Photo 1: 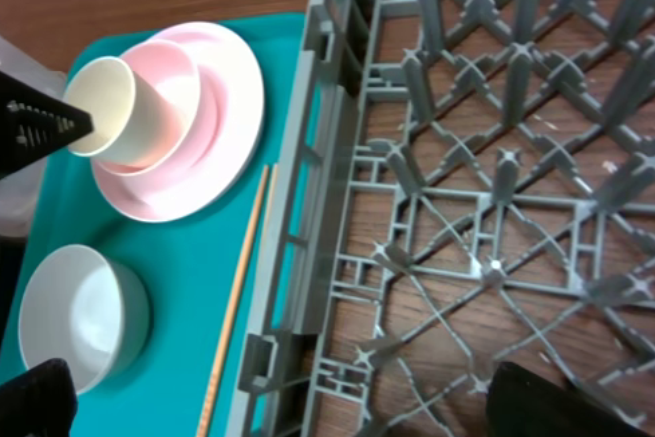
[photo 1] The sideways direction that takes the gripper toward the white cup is left.
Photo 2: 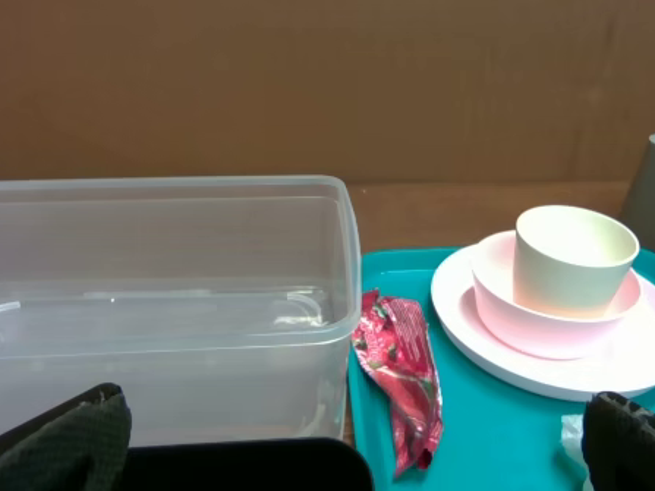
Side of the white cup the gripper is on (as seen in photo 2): left
